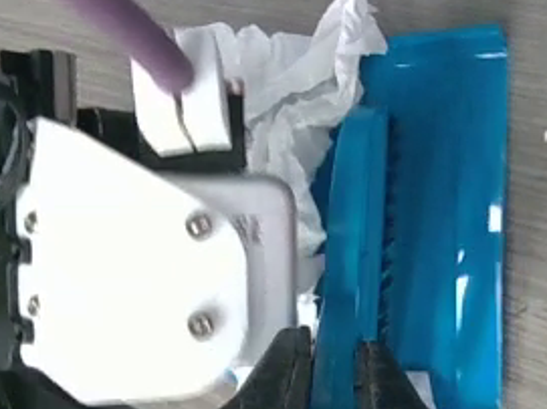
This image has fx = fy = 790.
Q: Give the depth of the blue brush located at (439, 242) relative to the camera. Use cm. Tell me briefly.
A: 24.1 centimetres from the camera.
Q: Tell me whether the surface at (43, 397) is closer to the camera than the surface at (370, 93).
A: no
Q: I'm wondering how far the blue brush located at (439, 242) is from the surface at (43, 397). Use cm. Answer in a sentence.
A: It's about 26.0 centimetres.
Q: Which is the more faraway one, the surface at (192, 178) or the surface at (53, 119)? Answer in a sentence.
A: That's the surface at (53, 119).
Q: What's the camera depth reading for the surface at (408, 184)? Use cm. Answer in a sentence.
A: It's 24.1 centimetres away.
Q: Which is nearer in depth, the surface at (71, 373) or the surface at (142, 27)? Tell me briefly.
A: The surface at (142, 27), by the look of it.
